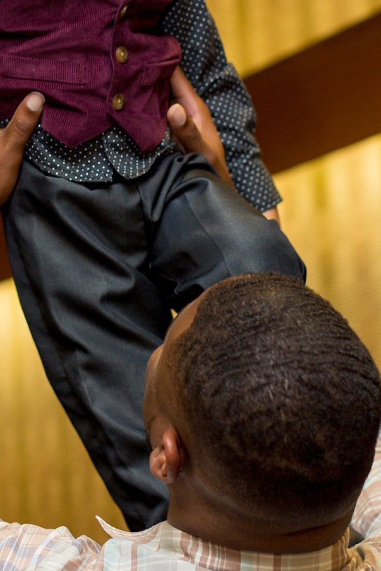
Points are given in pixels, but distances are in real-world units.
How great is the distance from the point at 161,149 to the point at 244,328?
1.63 ft

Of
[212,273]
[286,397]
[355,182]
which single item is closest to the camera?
[286,397]

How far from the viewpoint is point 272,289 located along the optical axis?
1017mm

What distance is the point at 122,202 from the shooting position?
1.40 metres

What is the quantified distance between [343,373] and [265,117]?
7.26 feet

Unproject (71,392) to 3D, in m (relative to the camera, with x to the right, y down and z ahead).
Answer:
(-0.13, 0.11, 1.40)

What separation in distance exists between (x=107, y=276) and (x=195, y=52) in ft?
1.14

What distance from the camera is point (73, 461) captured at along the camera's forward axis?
4147 mm

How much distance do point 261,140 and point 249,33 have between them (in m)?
0.43

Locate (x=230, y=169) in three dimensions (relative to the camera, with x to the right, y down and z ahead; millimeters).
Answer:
(51, -146, 1630)

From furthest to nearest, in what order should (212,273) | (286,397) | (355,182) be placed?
1. (355,182)
2. (212,273)
3. (286,397)

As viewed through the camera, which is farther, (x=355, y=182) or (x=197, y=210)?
(x=355, y=182)

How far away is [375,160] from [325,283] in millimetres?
341

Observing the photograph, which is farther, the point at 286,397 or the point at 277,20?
the point at 277,20

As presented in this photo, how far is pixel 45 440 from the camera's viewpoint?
4.31 m

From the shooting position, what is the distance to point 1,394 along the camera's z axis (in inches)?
179

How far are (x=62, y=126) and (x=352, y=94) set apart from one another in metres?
1.70

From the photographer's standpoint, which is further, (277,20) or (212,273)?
(277,20)

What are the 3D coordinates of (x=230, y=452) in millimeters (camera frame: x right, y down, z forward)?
(29, 123, 976)

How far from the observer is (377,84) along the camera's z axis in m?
2.90

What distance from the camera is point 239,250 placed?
1.34m

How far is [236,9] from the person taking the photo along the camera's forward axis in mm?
3565

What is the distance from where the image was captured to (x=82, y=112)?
4.51 feet
